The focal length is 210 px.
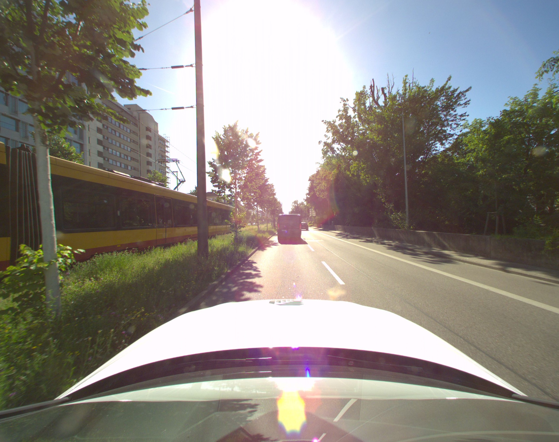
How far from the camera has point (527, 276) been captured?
549cm

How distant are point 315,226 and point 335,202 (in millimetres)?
21671

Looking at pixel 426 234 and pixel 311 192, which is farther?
pixel 311 192

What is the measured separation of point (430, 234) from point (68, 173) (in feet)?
48.3

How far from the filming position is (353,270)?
646 cm

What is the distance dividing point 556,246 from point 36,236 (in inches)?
534

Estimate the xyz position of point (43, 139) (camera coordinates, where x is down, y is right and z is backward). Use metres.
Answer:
(-1.09, -3.32, -2.89)

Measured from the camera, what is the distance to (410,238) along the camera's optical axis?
1249 centimetres

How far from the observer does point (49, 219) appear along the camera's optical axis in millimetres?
2905

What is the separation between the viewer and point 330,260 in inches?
326

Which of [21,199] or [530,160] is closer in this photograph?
[21,199]

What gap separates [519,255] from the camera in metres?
6.60

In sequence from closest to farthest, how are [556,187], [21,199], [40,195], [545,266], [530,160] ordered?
[40,195] → [21,199] → [545,266] → [556,187] → [530,160]

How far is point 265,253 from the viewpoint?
1015cm

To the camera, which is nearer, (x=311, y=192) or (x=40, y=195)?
(x=40, y=195)

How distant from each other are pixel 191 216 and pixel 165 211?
15.0 feet

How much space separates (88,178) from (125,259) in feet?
10.1

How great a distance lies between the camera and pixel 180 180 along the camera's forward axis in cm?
1468

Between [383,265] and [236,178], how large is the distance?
8.92 metres

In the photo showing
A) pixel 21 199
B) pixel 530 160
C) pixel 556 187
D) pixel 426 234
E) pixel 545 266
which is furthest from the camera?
pixel 530 160

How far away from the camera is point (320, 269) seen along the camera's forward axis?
6.69 m

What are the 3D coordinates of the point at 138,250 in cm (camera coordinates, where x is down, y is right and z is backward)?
(128, -613, -882)

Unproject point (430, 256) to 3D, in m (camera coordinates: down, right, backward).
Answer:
(1.53, 6.14, -8.71)
